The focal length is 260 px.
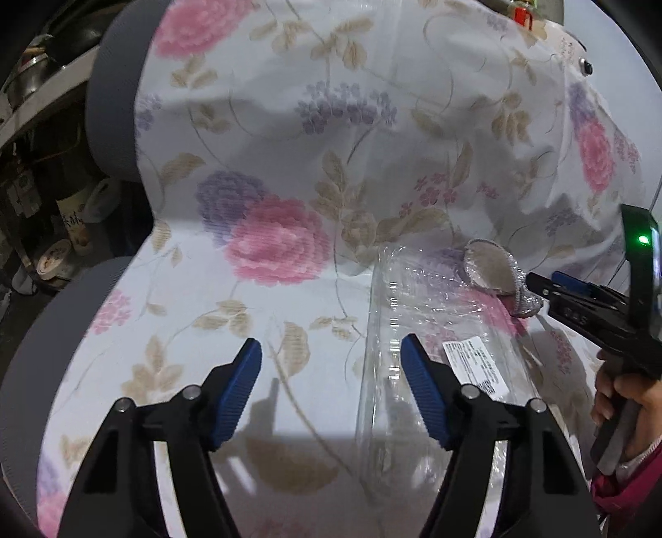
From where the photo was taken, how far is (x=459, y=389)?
0.242 feet

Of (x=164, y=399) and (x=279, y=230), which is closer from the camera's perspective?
(x=164, y=399)

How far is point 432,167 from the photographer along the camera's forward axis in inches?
7.73

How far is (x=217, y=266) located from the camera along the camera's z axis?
238 mm

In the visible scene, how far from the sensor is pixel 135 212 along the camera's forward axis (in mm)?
244

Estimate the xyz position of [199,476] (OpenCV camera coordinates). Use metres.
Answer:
(-0.032, 0.049, 0.042)

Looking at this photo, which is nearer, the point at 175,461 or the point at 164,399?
the point at 175,461

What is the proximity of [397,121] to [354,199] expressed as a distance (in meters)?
0.08

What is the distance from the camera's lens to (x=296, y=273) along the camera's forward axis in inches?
9.71

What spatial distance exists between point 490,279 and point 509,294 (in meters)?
0.03

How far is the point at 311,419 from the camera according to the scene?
0.14 metres

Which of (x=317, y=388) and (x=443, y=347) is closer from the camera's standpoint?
(x=317, y=388)

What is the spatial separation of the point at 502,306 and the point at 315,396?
0.757 feet

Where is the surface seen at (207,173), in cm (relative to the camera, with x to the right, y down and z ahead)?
(-11.5, -9.9, 20.4)

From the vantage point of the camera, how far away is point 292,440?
0.428 ft

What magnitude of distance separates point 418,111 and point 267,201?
159 millimetres

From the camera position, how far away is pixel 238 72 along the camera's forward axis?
0.480 ft
